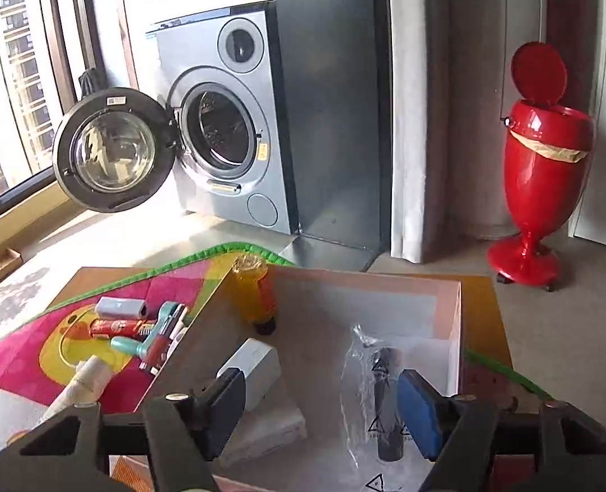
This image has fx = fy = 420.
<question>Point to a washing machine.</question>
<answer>(225, 136)</answer>
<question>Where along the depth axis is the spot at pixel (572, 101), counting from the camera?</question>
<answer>121.0 centimeters</answer>
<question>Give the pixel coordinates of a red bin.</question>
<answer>(541, 164)</answer>
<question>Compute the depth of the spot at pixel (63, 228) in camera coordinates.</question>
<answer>189.8 centimeters</answer>
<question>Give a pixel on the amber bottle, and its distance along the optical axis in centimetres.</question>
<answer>(253, 296), 35.4 centimeters</answer>
